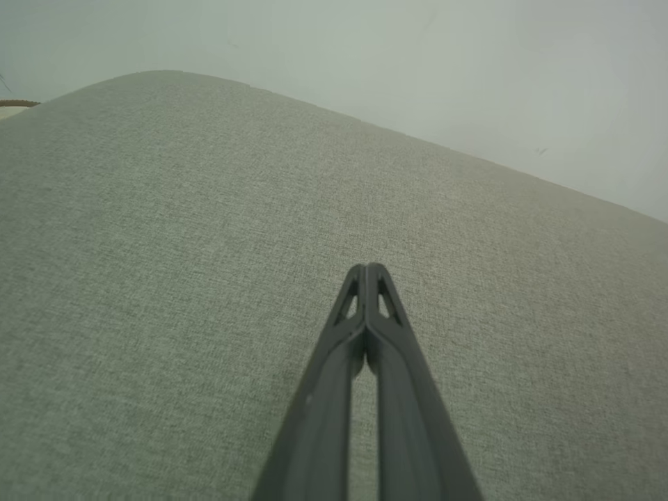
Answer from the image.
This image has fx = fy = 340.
Operator: point (186, 330) or point (662, 241) nearer to camera
Tell me briefly.
Robot: point (186, 330)
Operator: which is nearer, point (560, 130) or point (174, 232)
Tell me briefly.
Robot: point (174, 232)
Operator: Estimate how far from the lens point (202, 433) is. Tell me briefly.
Robot: I'd say 5.5 in.
Operator: What depth does the camera see point (604, 255) at? Tell me briefly.
Robot: 11.2 in.
Operator: What's the range from the camera to point (124, 113)? Tell me briefly.
Robot: Looks like 11.5 in.
